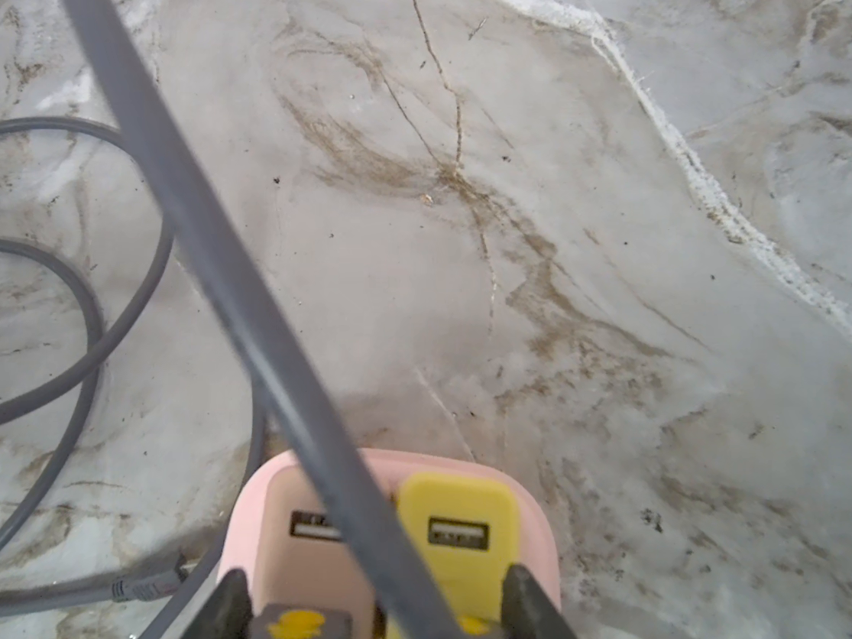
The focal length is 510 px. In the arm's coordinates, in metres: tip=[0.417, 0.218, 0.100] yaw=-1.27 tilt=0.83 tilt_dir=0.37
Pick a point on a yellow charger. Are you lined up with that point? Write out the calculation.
Yellow charger: pixel (457, 514)
Where the gripper would land, going straight down: (380, 596)
Gap right in the image: about 0.015 m
Gap up in the image: about 0.014 m
Image right, in the arm's axes = (cos(yaw), sin(yaw)) = (cos(-1.27), sin(-1.27)) = (0.296, -0.955)
Image up, in the arm's axes = (-sin(yaw), cos(yaw)) = (0.955, 0.296)
Move = gap right * image right + gap up * image up = 0.015 * (0.296, -0.955) + 0.014 * (0.955, 0.296) = (0.018, -0.010) m
Goal = tip + move = (0.417, 0.218) + (0.018, -0.010) = (0.435, 0.208) m
Distance to move = sqrt(0.018^2 + (-0.010)^2) = 0.021 m
Lined up (within 0.02 m)? 0.021 >= 0.02, so no
